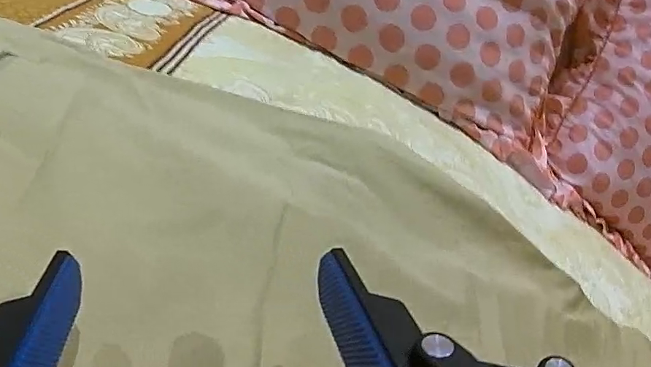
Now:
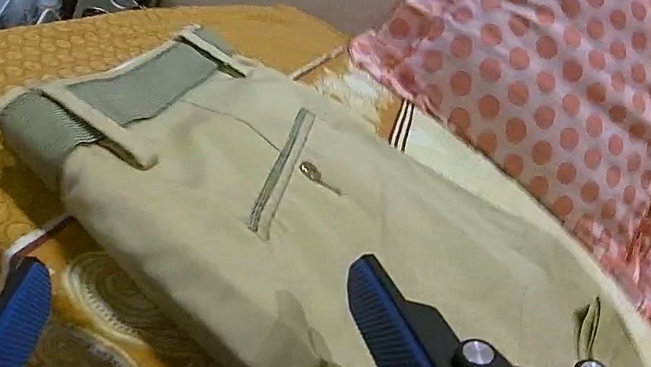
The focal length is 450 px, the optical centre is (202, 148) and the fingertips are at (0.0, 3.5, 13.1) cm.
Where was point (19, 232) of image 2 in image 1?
out of view
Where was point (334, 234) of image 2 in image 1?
out of view
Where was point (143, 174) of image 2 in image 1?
out of view
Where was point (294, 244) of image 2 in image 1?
out of view
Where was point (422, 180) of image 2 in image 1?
[150, 100]
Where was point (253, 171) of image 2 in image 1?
out of view
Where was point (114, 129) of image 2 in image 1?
out of view
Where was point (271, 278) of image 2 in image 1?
out of view
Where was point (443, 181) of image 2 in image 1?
[201, 93]
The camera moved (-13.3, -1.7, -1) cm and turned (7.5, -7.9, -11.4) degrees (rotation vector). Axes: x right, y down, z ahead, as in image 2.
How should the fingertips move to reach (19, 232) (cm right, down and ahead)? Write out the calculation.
Same point in image 1: out of view, so can't triangulate
Depth ≈ 13.6 cm
Right of the camera ≈ -6.0 cm
Down from the camera ≈ 2.8 cm
Offset = (right, down, depth) - fingertips = (-6.0, 2.8, 13.6) - (0.0, 3.5, 13.1) = (-6.0, -0.7, 0.5) cm
Is that point where the fingertips would close? no
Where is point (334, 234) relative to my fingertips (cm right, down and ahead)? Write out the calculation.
Same point in image 1: out of view, so can't triangulate
Depth ≈ 18.1 cm
Right of the camera ≈ 5.6 cm
Down from the camera ≈ 3.6 cm
Offset = (right, down, depth) - fingertips = (5.6, 3.6, 18.1) - (0.0, 3.5, 13.1) = (5.6, 0.1, 5.0) cm
Is that point where the fingertips would close? no
